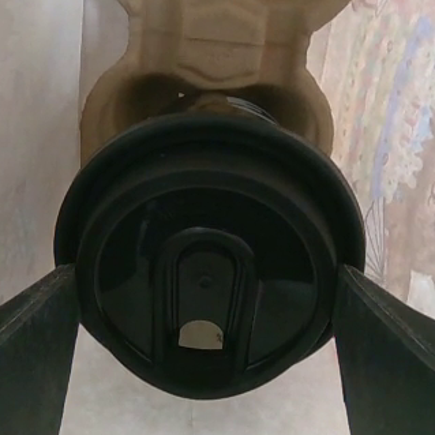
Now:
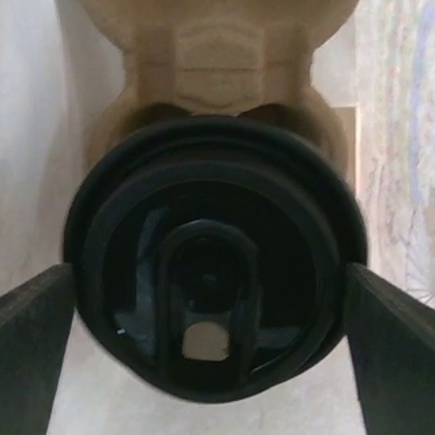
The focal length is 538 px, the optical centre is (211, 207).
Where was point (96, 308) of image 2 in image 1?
moved
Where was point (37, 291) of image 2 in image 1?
on the gripper
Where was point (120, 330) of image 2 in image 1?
moved
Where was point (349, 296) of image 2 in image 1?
on the gripper
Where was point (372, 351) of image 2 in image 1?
on the gripper
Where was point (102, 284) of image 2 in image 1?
moved
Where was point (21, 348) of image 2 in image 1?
on the gripper
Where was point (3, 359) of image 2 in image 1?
on the gripper
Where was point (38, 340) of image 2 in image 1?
on the gripper
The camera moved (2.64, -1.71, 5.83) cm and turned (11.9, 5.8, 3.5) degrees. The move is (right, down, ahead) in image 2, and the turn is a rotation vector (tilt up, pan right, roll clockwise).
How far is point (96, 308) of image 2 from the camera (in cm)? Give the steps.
Same point in image 1: it moved, so can't triangulate
Depth ≈ 14.6 cm
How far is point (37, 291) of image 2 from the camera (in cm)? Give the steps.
Same point in image 1: it moves with the camera, so can't triangulate
Depth ≈ 12.2 cm
